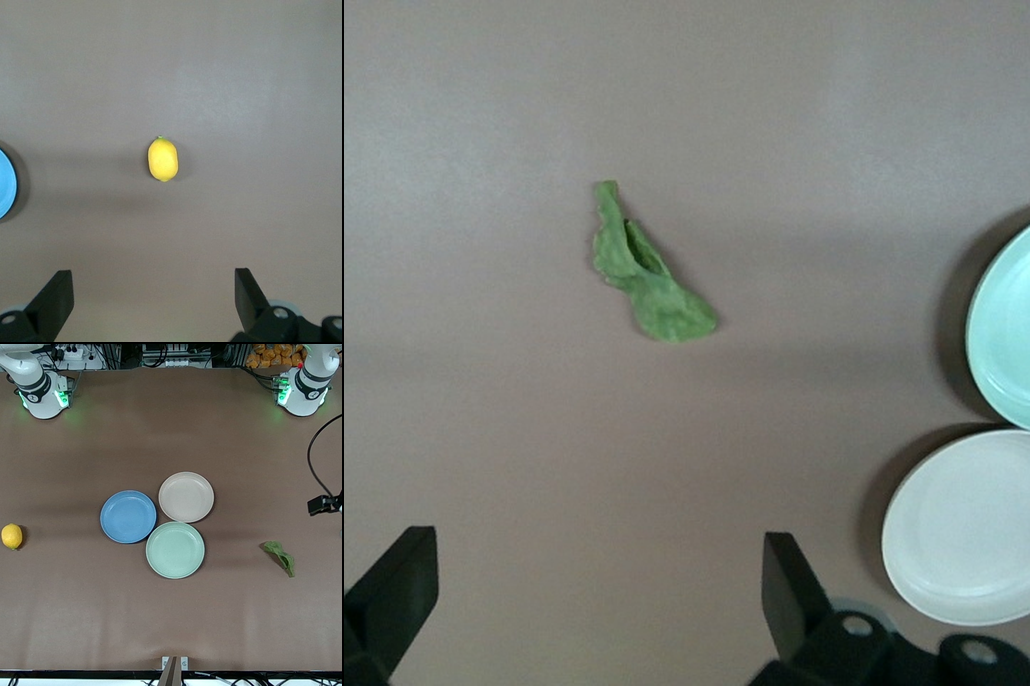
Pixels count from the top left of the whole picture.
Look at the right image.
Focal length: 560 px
Tool tip moves 46 cm along its heading. Still short of the lettuce near (x=646, y=263) afterwards? Return a boolean.
False
is the lettuce near (x=646, y=263) on the gripper's right side
Return a boolean.
True
From what the wrist cam shows, up or down to be dead-on the lettuce near (x=646, y=263)?
Move the hand up.
